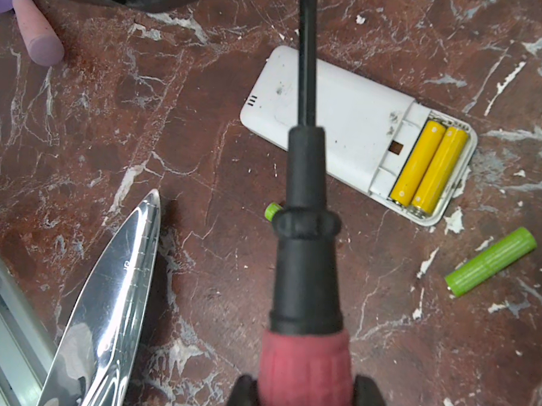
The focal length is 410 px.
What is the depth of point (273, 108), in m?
0.238
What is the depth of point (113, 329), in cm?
25.5
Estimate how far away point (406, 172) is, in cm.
20.7
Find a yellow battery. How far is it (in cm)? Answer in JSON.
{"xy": [428, 142], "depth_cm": 20.6}
